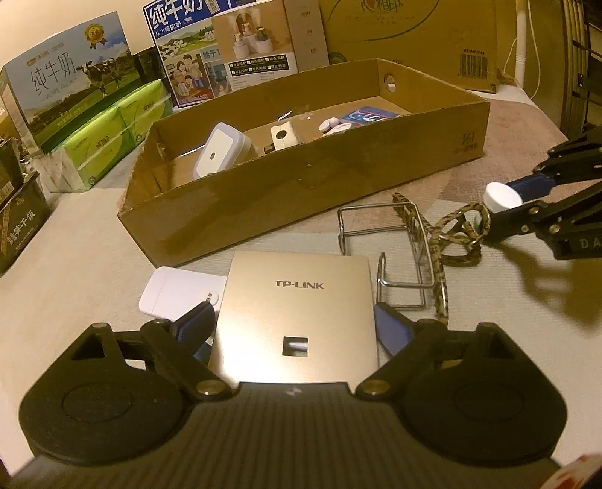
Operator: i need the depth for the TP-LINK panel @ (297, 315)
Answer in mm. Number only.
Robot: 141
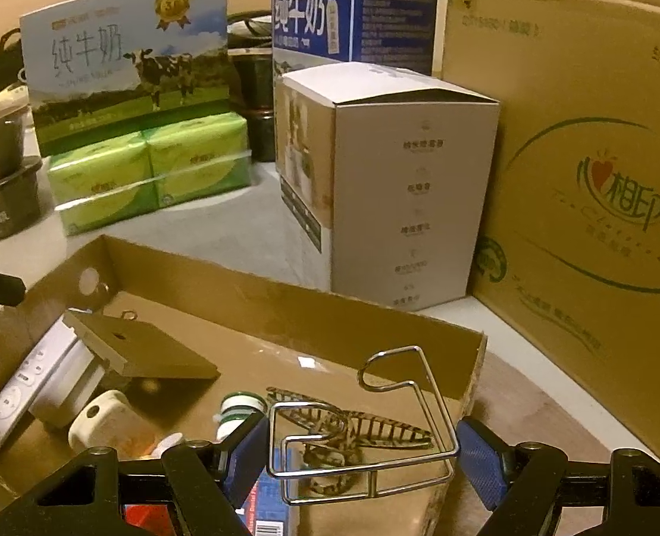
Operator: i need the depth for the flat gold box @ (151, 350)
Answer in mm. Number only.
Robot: 278
